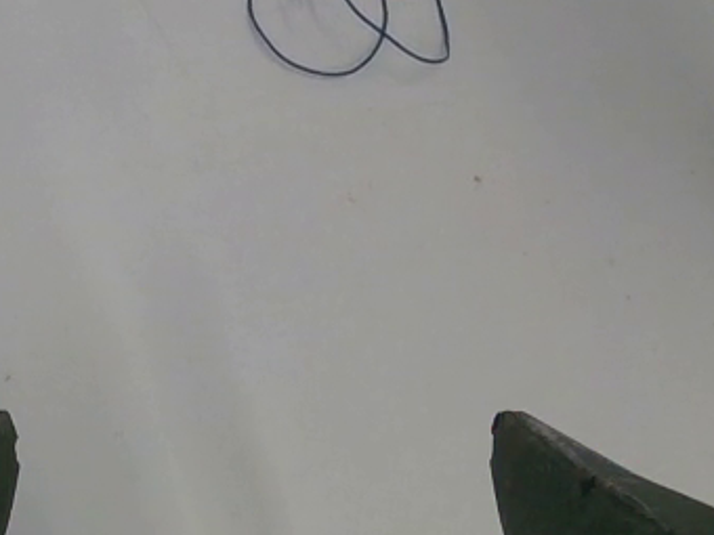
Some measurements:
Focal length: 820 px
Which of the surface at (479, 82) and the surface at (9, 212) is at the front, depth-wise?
The surface at (9, 212).
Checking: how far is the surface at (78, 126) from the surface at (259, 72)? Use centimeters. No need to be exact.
10 centimeters.
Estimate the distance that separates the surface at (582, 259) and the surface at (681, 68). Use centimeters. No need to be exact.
14 centimeters.
